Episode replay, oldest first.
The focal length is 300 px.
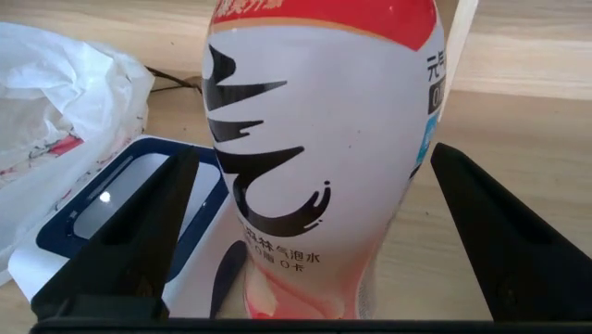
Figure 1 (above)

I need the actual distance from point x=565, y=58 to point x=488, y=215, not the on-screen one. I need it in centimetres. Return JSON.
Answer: {"estimate_cm": 43.0}
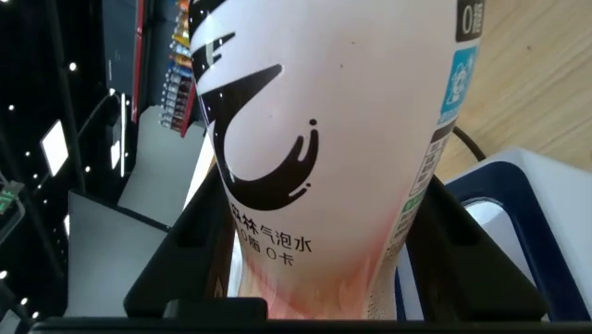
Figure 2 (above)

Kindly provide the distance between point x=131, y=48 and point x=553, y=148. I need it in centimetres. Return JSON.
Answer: {"estimate_cm": 251.8}
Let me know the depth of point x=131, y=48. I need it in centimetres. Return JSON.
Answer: {"estimate_cm": 214.6}
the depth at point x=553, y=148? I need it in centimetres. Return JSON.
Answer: {"estimate_cm": 16.9}
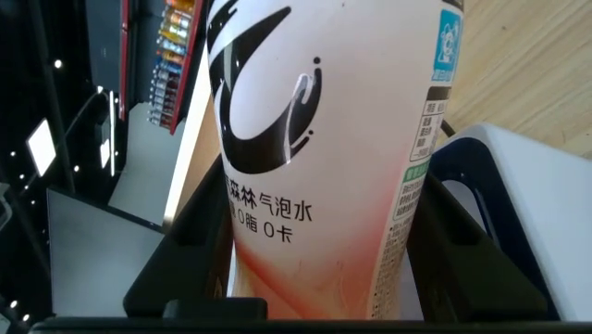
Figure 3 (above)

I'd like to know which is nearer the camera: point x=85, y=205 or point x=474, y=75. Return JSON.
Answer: {"estimate": "point x=474, y=75"}
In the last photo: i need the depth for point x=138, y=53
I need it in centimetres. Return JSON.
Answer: {"estimate_cm": 204.5}
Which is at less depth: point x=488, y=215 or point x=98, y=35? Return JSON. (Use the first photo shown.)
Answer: {"estimate": "point x=488, y=215"}
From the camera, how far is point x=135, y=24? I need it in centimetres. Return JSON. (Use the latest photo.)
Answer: {"estimate_cm": 189.0}
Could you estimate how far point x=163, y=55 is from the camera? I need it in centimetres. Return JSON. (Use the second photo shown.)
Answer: {"estimate_cm": 206.7}
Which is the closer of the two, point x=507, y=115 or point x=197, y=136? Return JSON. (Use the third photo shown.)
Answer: {"estimate": "point x=507, y=115"}
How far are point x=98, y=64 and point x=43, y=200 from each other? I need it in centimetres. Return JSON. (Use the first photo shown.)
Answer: {"estimate_cm": 18.5}
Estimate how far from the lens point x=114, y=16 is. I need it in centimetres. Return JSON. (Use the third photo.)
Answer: {"estimate_cm": 196.4}
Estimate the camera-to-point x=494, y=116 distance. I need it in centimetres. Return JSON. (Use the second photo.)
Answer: {"estimate_cm": 21.0}
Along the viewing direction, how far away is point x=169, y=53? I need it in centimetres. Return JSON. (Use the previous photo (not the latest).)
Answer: {"estimate_cm": 205.3}
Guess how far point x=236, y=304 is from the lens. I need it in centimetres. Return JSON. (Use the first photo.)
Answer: {"estimate_cm": 18.0}
